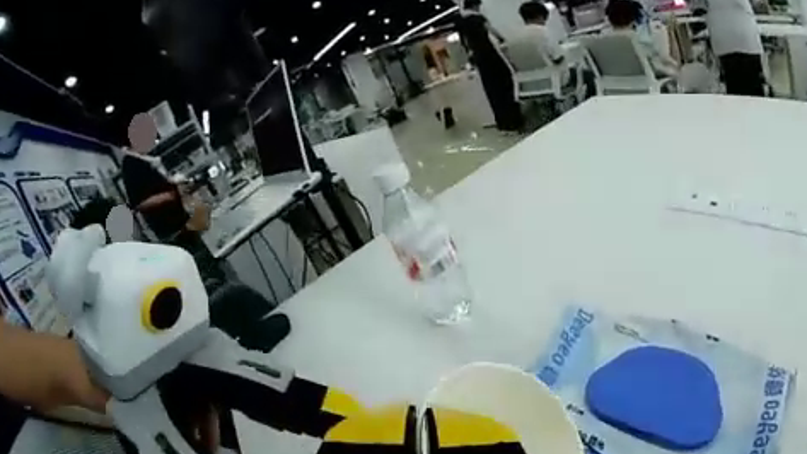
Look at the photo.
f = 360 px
- A tool is carried from the bottle at (415, 227) straight over to the wipes pack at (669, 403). Does it head right or left in the picture?
- right
- Does the right half of the photo contain more or less of the wipes pack than the left half?
- more
- If the gripper traveled in a straight line from the camera to each object, which trip would be shorter, the bottle at (415, 227) or the wipes pack?
- the wipes pack
- If the image is read out row by row starting from the top, is the wipes pack reached before the bottle at (415, 227)?
- no
- A robot must reject the incorrect claim about distance to the camera. Which does it reject: the wipes pack is nearer or the bottle at (415, 227) is nearer?
- the bottle is nearer
